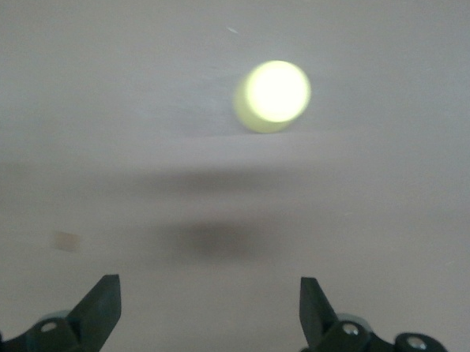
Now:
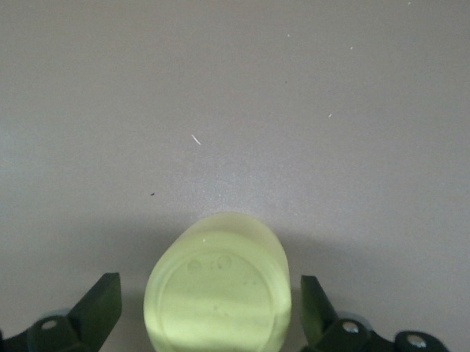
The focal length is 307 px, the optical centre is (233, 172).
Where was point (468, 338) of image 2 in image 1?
[385, 107]
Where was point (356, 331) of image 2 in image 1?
on the gripper
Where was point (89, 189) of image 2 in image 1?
[174, 70]
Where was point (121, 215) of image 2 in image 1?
[197, 82]
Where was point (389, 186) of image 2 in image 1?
[341, 35]
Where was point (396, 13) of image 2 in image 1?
out of view
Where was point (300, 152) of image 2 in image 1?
[290, 24]
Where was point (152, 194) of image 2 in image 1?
[211, 66]
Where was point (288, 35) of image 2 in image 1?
out of view
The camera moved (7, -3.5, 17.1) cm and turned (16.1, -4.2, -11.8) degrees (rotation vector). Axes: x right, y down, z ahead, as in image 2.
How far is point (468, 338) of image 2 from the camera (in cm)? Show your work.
Same point in image 1: (385, 107)
Lens distortion: small
Corrected for the turn = (385, 107) rotated by (-16.1, 4.2, 11.8) degrees = (415, 229)
Parallax in y = 229 - 338 = -109 px
Pixels from centre = 229 - 172 = 57 px
Depth = (focal length × move down - pixels from centre × move ahead) / parallax = (307 × (-3.5) - 57 × 17.1) / (-109) = (-1074.5 - 974.7) / (-109) = -2049.2 / (-109) = 18.8 cm
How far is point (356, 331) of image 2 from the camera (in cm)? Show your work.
Same point in image 1: it moves with the camera, so can't triangulate
Estimated depth ≈ 10.2 cm
